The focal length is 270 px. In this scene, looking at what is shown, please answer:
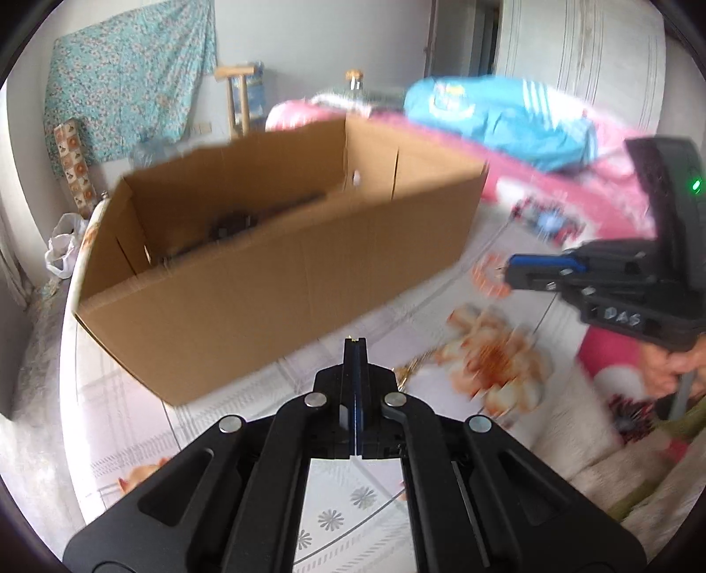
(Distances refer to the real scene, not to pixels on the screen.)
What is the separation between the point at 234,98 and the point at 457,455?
2.112 m

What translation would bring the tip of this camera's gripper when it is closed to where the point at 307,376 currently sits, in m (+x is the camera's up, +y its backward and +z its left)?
(-0.035, -0.057, 0.035)

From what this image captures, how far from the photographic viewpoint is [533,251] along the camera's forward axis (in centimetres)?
28.0

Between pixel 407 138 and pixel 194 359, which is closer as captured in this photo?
pixel 194 359

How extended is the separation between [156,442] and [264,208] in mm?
299

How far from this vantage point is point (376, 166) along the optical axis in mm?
322

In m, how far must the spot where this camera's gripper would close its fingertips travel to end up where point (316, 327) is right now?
0.068

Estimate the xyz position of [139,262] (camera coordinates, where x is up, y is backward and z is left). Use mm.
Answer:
(18, -203, 212)

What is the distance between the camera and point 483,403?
17.3cm

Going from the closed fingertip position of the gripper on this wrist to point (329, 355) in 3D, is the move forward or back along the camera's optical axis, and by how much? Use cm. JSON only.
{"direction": "forward", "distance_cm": 7.1}

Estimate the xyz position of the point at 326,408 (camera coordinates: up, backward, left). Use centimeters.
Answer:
(-3.9, -7.6, 0.9)

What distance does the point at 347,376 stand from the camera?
9.2 cm

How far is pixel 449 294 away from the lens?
252mm

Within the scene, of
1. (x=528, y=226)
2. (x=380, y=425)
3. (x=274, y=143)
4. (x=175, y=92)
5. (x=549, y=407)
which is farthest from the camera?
(x=175, y=92)

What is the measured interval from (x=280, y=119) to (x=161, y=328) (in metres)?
0.869

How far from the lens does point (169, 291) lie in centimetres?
10.1

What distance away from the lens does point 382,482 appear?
0.134 m

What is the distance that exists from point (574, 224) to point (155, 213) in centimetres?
57.7

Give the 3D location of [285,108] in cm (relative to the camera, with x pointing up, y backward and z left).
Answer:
(58.1, -76.1, 23.6)

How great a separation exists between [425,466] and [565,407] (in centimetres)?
20.7

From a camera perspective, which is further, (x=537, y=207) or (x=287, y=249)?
(x=537, y=207)

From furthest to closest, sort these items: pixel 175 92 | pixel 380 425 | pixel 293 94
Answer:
1. pixel 293 94
2. pixel 175 92
3. pixel 380 425

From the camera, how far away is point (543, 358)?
0.197m

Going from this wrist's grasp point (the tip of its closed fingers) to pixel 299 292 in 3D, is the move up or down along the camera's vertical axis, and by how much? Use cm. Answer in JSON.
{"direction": "up", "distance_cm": 2.8}

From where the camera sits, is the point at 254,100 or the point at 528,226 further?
the point at 254,100

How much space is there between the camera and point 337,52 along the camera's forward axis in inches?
67.87

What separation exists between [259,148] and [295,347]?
0.787 feet
